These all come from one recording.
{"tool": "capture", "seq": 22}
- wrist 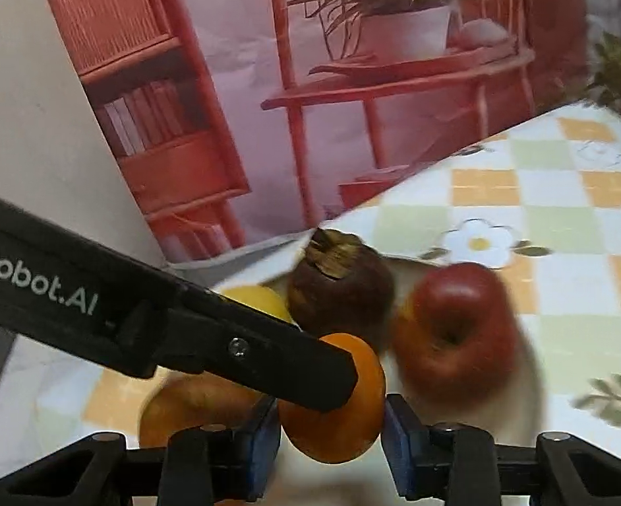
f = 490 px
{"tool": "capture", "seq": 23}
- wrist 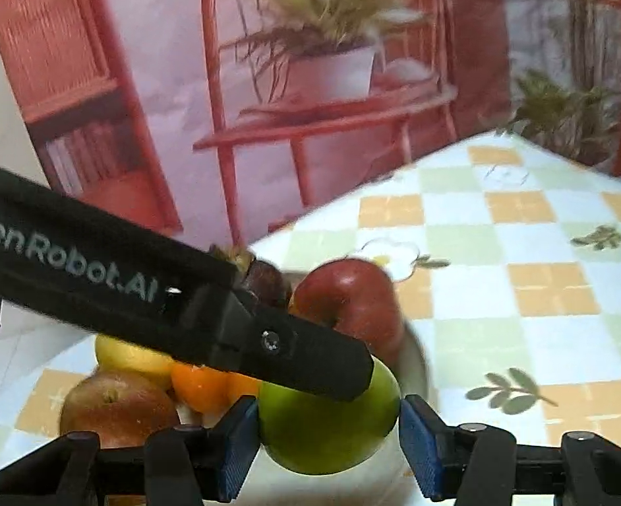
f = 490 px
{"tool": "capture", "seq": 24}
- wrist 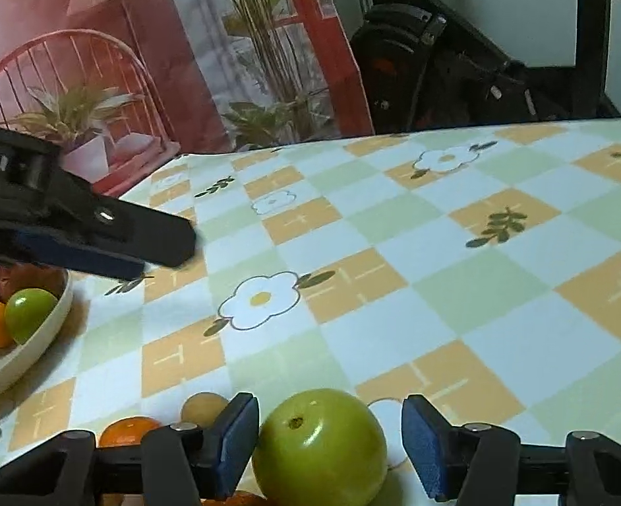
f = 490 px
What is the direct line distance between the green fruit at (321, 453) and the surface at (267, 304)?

0.176 m

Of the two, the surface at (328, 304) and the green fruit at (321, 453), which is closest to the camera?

the green fruit at (321, 453)

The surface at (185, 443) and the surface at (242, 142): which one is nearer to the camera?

the surface at (185, 443)

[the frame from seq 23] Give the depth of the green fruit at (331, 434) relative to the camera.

0.124 m

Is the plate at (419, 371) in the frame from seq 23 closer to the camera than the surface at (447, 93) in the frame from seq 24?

yes

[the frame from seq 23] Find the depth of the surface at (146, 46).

0.680 m

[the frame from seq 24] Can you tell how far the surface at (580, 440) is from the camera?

0.081 m

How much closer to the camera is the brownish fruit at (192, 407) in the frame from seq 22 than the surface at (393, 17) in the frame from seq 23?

0.529 m

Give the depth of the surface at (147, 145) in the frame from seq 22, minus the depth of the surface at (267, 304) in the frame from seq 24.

0.475 m

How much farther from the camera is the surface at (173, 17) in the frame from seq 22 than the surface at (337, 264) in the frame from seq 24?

0.346 m

